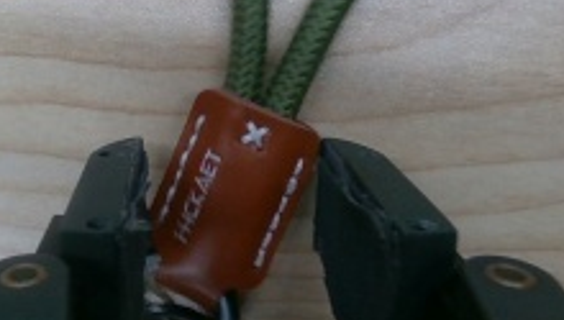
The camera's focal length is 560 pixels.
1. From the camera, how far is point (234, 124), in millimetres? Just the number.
83
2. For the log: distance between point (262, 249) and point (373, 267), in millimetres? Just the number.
18
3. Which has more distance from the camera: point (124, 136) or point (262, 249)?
point (124, 136)
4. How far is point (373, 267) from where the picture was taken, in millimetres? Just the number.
78
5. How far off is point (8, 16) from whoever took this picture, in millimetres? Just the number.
102
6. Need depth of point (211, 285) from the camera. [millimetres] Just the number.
87
